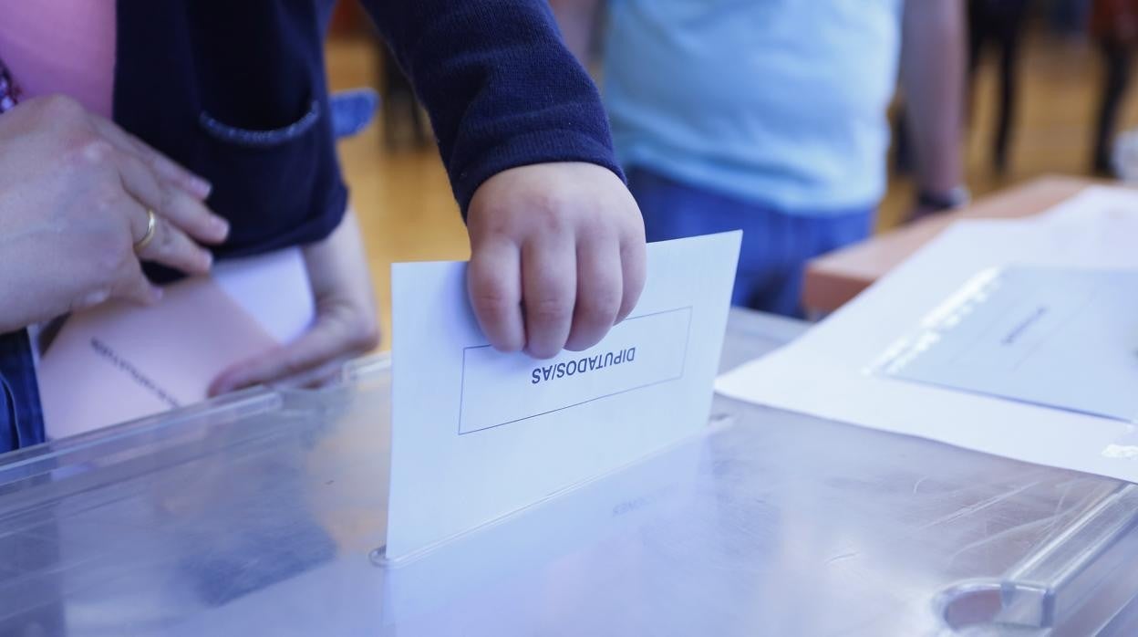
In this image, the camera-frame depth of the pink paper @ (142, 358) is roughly 802 mm.
